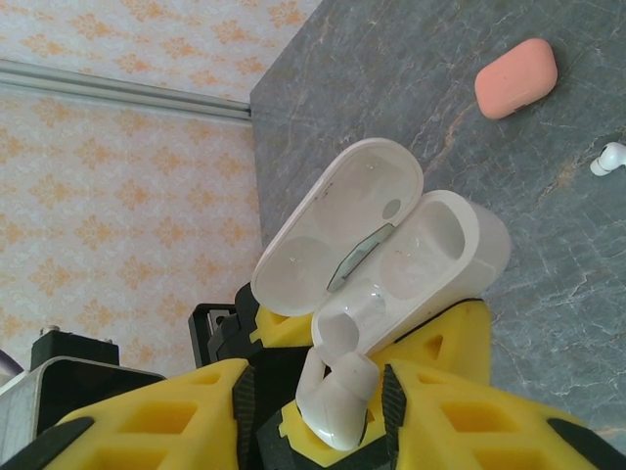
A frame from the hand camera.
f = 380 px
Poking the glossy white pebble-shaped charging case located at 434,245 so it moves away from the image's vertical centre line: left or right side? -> left
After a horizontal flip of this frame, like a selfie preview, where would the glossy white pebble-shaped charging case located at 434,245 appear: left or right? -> left
